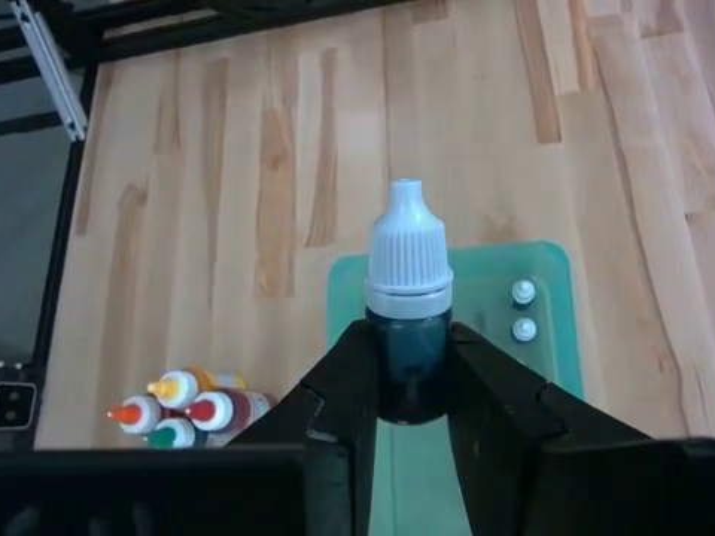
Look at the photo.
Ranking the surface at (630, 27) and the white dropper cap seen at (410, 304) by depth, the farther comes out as the surface at (630, 27).
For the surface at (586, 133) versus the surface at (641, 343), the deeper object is the surface at (586, 133).
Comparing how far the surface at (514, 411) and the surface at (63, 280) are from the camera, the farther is the surface at (63, 280).
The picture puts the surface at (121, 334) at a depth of 50.3 cm.
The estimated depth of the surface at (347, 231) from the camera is 47.5 cm.
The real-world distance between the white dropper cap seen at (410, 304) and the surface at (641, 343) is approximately 37.1 cm.
